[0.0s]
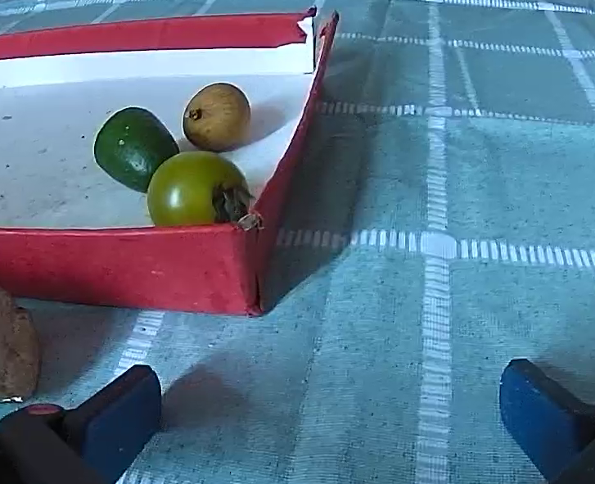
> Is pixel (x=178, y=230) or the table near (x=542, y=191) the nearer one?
pixel (x=178, y=230)
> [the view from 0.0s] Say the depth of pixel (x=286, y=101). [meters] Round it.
0.30
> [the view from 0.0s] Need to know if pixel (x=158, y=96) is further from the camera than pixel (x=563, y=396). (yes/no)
Yes.
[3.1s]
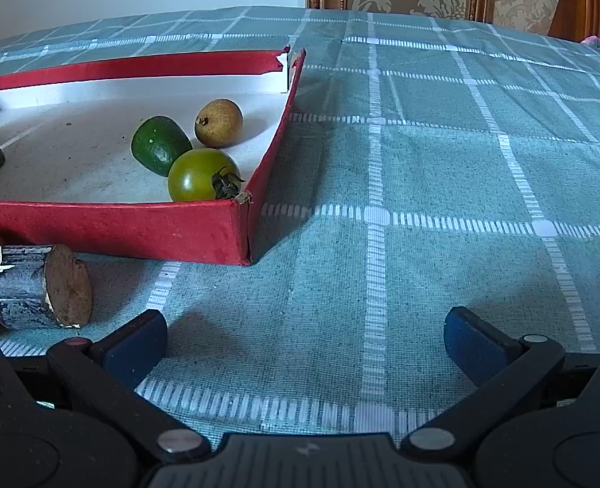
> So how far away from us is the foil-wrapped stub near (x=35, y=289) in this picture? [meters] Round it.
0.13
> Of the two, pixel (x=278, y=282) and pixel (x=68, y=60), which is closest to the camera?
pixel (x=278, y=282)
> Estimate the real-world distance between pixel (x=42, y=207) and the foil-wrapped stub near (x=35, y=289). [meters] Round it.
0.05
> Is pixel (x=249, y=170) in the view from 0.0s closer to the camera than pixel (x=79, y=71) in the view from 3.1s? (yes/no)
Yes.
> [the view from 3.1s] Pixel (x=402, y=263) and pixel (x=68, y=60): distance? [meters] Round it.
0.47
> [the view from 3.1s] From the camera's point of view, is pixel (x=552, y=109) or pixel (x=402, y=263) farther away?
pixel (x=552, y=109)
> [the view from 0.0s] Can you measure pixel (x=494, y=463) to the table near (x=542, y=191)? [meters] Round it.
0.13
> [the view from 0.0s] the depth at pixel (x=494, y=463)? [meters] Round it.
0.14
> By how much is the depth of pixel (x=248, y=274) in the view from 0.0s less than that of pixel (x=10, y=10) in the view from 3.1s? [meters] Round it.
0.54
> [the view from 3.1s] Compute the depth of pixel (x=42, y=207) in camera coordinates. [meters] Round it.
0.16
